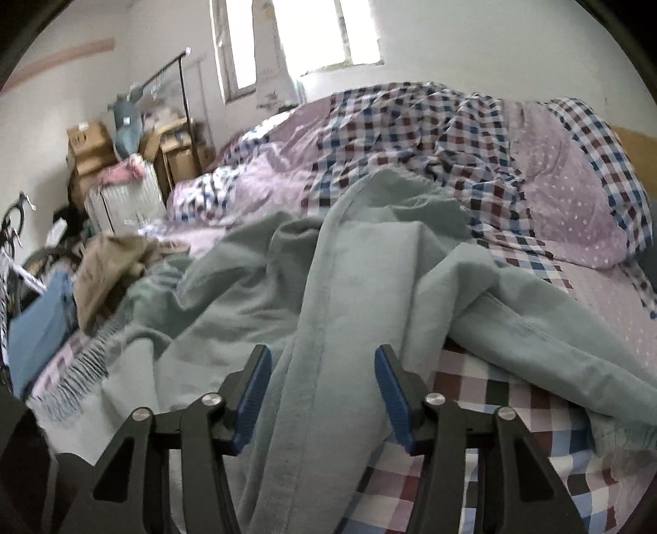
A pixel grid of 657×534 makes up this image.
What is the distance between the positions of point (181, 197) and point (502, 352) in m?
0.874

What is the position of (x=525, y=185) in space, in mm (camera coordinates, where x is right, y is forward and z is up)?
(468, 411, 230)

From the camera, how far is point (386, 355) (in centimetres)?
10.1

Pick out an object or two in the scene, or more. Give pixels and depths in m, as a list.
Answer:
- tan garment (111, 267): 0.257 m

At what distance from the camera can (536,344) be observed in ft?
0.548

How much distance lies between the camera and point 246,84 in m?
1.086

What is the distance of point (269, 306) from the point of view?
282mm

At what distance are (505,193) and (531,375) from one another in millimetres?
424

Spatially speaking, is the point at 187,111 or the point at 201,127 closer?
the point at 187,111

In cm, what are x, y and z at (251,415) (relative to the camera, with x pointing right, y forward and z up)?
(-2.5, 7.7, -4.5)

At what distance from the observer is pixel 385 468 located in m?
0.140

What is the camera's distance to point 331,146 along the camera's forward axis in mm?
615

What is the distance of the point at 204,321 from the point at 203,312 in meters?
0.020

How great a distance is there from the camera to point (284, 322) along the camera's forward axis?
0.267 meters

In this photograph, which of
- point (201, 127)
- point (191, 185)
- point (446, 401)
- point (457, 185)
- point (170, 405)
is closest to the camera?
point (446, 401)

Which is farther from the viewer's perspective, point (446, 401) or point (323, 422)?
point (323, 422)

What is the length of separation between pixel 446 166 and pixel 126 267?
2.140 feet

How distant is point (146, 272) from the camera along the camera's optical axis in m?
0.317
